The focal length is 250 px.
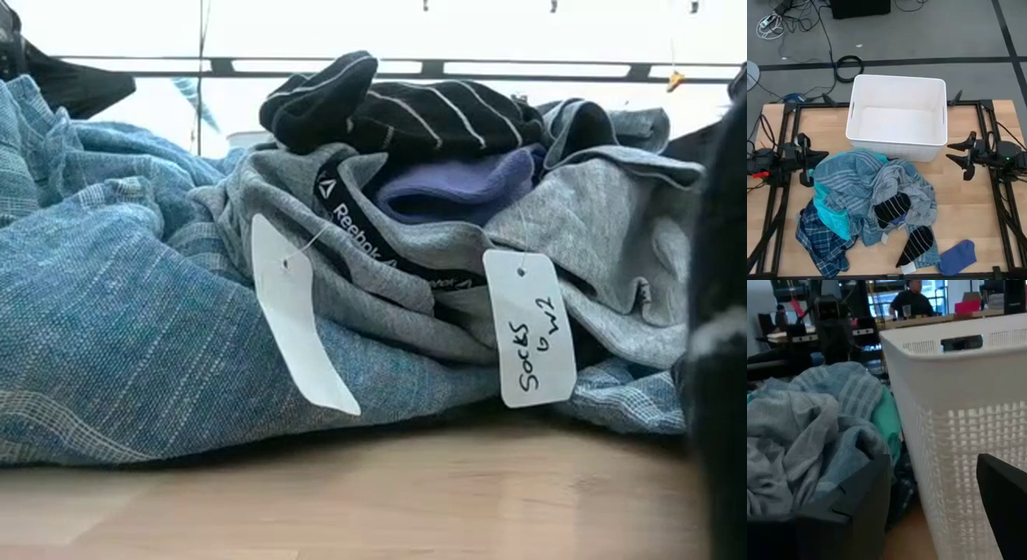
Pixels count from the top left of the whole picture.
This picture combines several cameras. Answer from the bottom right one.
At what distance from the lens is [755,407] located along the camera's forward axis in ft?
0.94

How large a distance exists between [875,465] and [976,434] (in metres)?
0.06

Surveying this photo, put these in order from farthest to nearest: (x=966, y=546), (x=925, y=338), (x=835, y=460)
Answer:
1. (x=925, y=338)
2. (x=835, y=460)
3. (x=966, y=546)

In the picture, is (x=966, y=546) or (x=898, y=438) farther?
(x=898, y=438)

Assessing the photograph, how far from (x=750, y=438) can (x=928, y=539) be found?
22.0 cm

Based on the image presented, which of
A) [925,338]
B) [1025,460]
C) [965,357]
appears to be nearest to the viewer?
[965,357]

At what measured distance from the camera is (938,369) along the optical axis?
0.11 metres

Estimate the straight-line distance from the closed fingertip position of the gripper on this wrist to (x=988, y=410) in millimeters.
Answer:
38

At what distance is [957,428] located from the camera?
0.12 metres

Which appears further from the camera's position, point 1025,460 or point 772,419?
point 772,419

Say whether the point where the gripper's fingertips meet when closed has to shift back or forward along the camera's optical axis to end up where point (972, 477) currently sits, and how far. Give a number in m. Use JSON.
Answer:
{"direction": "forward", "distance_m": 0.027}

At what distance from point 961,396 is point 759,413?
23.8 centimetres

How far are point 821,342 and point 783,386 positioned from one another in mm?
145

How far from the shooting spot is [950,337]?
1.451 feet

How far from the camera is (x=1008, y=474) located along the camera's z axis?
0.08m

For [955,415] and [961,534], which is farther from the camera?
[961,534]

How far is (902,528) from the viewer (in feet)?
1.00

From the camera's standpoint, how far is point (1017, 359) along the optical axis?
106mm

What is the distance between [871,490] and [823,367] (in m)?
0.42

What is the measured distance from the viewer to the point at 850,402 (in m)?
0.37

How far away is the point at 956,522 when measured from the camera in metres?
0.15

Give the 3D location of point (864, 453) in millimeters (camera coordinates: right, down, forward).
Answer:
(-22, 34, 257)

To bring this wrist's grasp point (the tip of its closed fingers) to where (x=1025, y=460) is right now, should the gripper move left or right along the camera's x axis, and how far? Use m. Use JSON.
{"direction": "right", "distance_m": 0.056}

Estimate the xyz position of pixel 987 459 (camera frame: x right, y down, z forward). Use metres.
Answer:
(0.040, 0.015, 0.096)

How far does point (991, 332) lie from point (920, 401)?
1.307 feet

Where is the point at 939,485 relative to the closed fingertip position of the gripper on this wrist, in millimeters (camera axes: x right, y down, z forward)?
(9, 18, 32)

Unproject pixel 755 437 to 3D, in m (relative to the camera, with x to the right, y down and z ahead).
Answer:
(-0.135, 0.018, 0.271)
